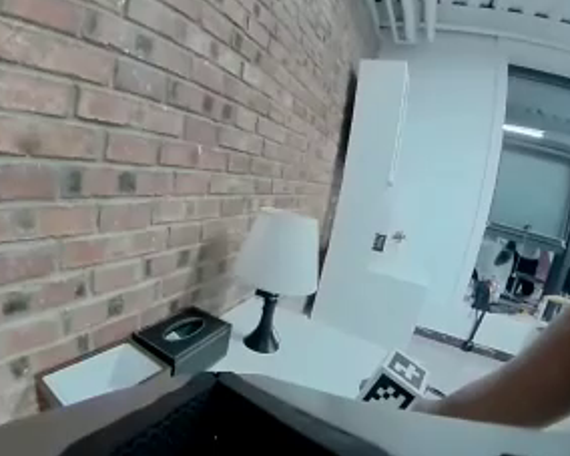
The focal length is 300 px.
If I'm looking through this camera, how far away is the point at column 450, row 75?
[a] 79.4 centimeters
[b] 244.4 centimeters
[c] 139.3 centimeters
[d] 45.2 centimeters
[b] 244.4 centimeters
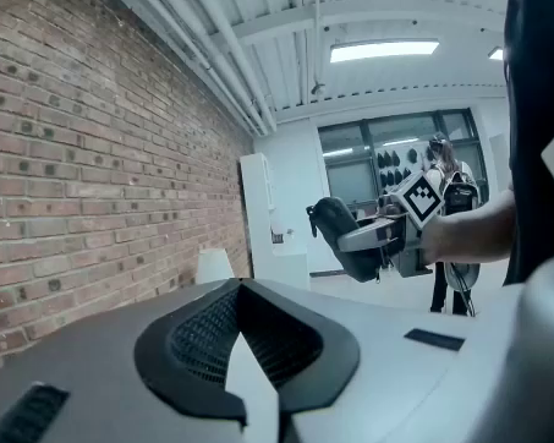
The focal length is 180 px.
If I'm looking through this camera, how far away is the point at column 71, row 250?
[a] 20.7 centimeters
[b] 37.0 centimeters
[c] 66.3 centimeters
[b] 37.0 centimeters
